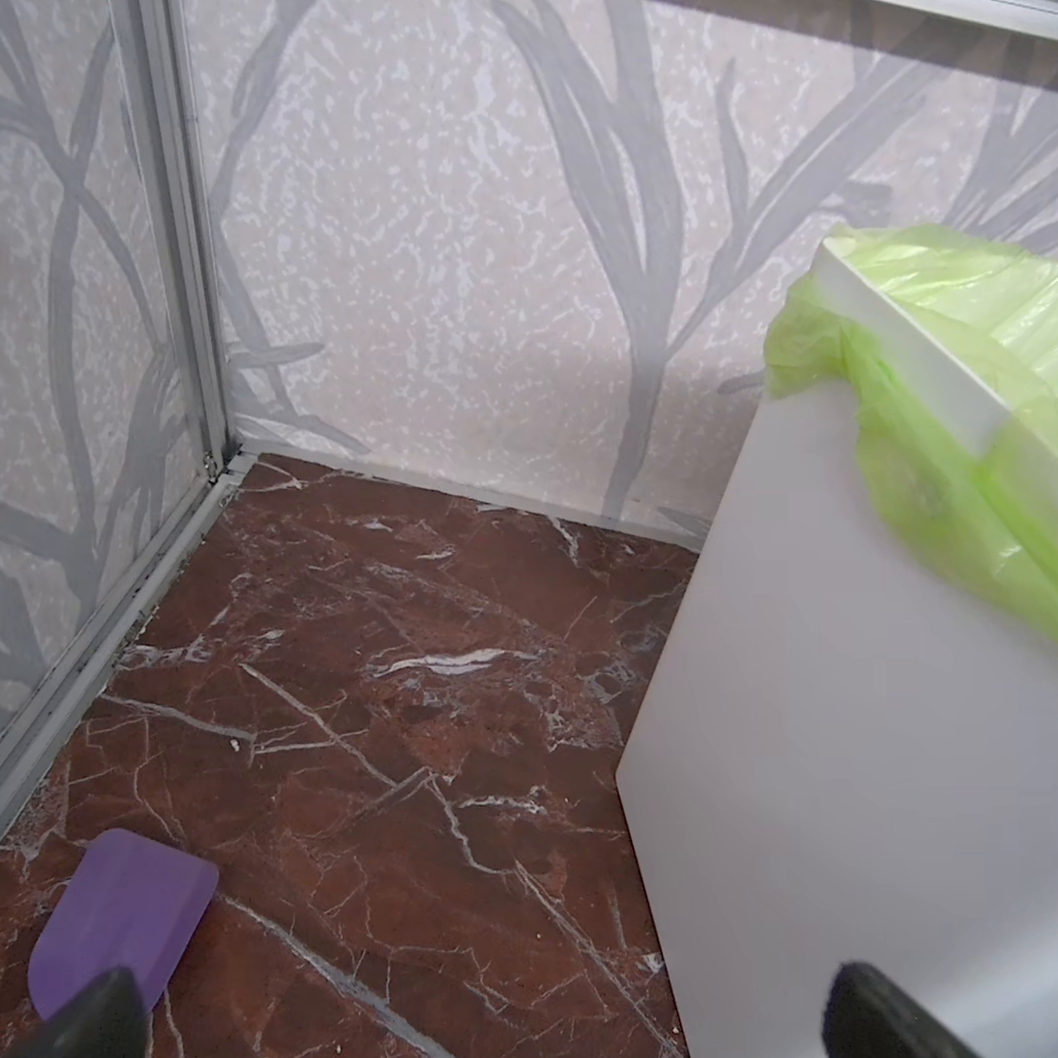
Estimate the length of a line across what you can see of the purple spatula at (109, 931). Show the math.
Actual span: about 6.8 cm
Edges: (56, 904), (175, 965)
Span in pixels = sqrt((175 - 56)^2 + (965 - 904)^2) = 134 px
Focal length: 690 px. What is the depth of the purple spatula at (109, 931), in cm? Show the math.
Depth = focal length * actual span / span in pixels = 690 * 6.8 / 134 = 35.0 cm
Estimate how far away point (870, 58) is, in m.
0.432
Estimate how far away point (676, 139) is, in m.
0.475
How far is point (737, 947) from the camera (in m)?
0.311
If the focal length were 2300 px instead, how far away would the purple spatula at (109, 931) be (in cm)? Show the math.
Depth = focal length * actual span / span in pixels = 2300 * 6.8 / 134 = 116.7 cm
